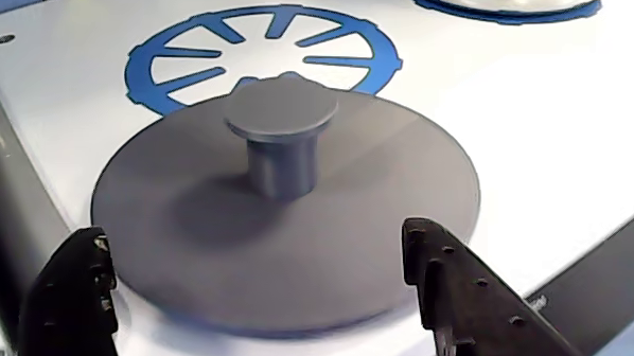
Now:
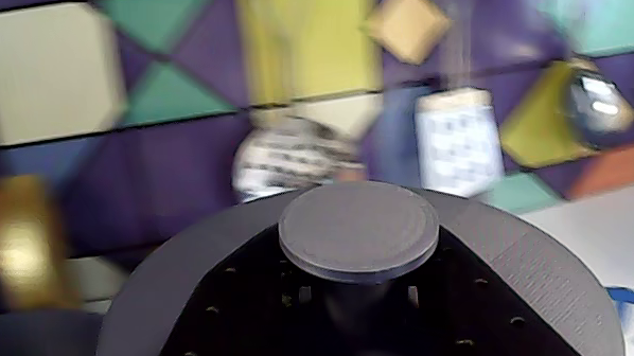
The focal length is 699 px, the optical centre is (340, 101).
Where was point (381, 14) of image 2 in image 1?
out of view
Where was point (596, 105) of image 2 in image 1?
out of view
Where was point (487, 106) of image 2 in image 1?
out of view
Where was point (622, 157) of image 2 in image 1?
out of view
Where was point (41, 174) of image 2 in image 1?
out of view
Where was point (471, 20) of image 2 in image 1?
out of view
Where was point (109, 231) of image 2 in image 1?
out of view
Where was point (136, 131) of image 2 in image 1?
out of view
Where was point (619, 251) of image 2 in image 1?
out of view
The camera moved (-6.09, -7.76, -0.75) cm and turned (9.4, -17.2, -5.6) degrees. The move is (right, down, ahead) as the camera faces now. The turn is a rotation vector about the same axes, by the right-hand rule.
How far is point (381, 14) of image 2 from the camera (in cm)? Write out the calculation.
Same point in image 1: out of view, so can't triangulate
Estimated depth ≈ 32.9 cm
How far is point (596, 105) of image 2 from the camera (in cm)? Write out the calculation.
Same point in image 1: out of view, so can't triangulate
Estimated depth ≈ 34.8 cm
